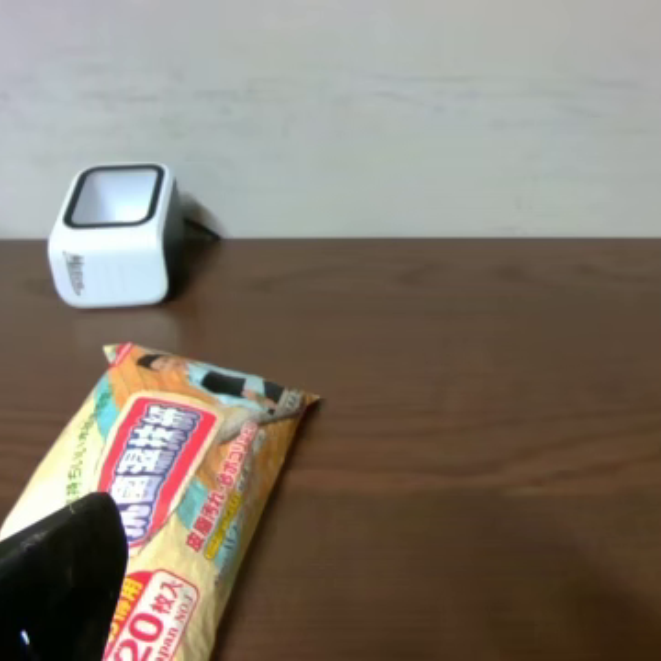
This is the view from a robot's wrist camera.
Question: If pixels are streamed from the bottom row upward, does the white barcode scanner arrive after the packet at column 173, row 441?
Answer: yes

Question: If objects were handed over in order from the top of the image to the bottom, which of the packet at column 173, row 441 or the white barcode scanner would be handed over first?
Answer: the white barcode scanner

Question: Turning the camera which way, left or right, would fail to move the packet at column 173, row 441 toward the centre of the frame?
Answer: right

